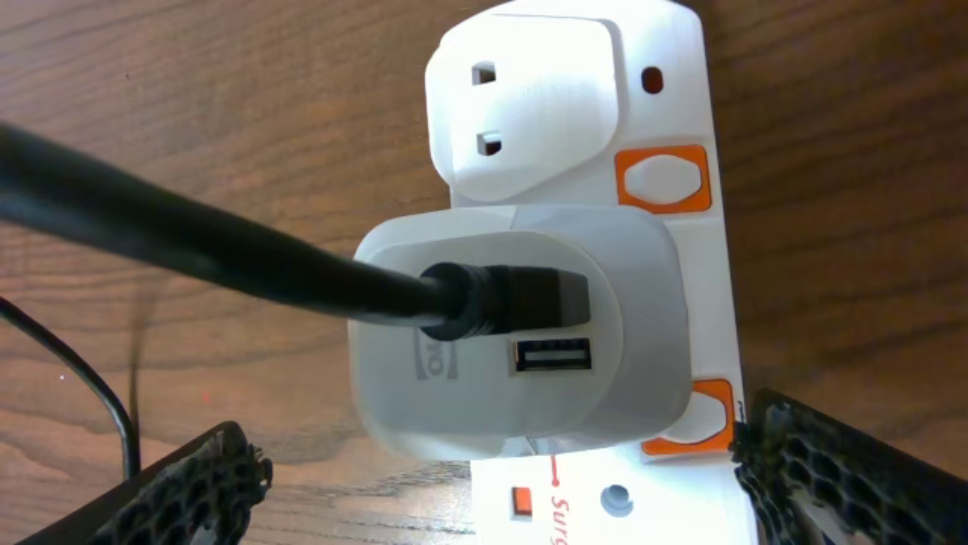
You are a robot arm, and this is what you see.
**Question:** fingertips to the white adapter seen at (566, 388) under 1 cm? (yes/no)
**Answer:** no

